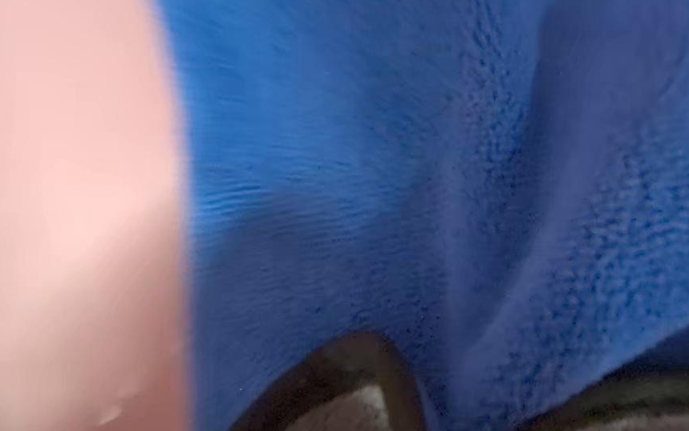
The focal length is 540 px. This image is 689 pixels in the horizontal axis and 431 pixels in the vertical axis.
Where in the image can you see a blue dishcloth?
(541, 56)

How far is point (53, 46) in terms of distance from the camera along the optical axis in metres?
0.144

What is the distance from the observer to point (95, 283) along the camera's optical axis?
0.156 metres

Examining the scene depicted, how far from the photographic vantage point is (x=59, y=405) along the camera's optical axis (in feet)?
0.553

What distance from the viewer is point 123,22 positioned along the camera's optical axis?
0.454 feet

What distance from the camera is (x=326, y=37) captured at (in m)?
0.121

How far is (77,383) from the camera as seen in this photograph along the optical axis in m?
0.165

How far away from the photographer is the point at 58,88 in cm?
14.6

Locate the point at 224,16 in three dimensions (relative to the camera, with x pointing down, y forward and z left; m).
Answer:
(-0.042, 0.128, 0.025)

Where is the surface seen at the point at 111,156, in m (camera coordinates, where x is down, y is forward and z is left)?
(-0.014, 0.146, 0.053)

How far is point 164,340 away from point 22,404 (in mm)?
46

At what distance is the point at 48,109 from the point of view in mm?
148
